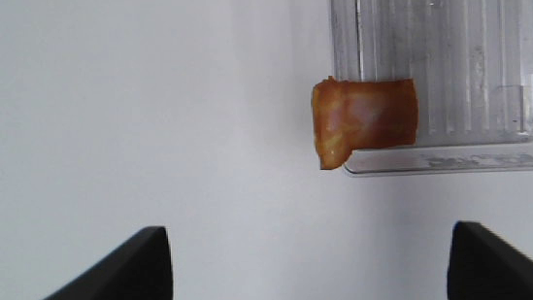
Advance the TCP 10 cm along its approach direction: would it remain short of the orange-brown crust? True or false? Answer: true
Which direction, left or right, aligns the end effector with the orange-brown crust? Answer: right
